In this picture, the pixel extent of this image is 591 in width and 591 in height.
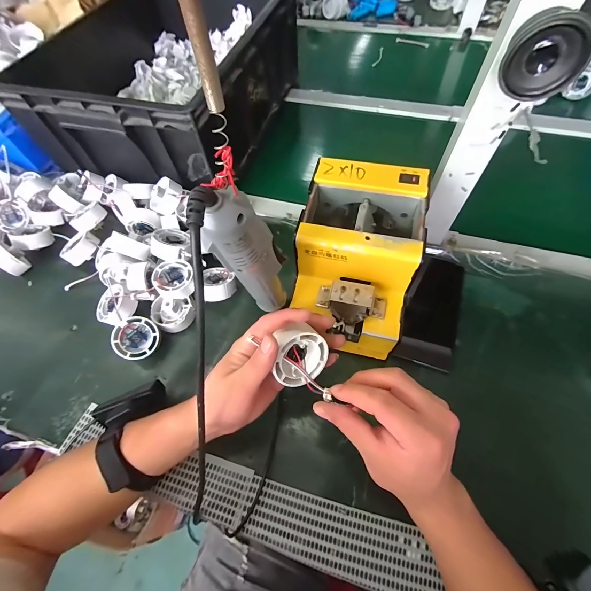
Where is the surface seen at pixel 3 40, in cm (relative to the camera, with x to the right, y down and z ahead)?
(-51.2, -44.6, 53.4)

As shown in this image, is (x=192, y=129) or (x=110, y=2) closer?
(x=192, y=129)

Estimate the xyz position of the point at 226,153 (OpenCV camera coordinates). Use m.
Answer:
(-0.037, -0.077, 0.165)

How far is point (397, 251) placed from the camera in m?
0.288

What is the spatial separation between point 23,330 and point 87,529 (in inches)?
11.50

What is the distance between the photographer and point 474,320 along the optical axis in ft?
1.302

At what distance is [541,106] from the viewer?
2.112 feet

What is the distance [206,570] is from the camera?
40.6cm

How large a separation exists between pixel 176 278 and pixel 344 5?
0.915m

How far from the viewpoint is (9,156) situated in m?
0.525

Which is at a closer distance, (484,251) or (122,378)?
(122,378)

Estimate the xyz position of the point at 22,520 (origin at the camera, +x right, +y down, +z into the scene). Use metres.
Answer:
(-0.244, 0.202, 0.273)

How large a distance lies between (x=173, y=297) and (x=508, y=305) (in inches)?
17.64

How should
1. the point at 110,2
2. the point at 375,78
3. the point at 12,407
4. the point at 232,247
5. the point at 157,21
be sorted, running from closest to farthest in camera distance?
the point at 232,247, the point at 12,407, the point at 110,2, the point at 157,21, the point at 375,78

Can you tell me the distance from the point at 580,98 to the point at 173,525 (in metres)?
1.399

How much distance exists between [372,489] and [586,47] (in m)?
0.408

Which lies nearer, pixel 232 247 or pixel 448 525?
pixel 232 247

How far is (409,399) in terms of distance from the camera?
22.6cm

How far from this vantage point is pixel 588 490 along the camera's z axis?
0.341 metres

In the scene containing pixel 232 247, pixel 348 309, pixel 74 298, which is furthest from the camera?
pixel 74 298

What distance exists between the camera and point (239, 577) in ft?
1.263

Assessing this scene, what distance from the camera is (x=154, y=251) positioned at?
420mm

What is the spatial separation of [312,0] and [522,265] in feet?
2.995
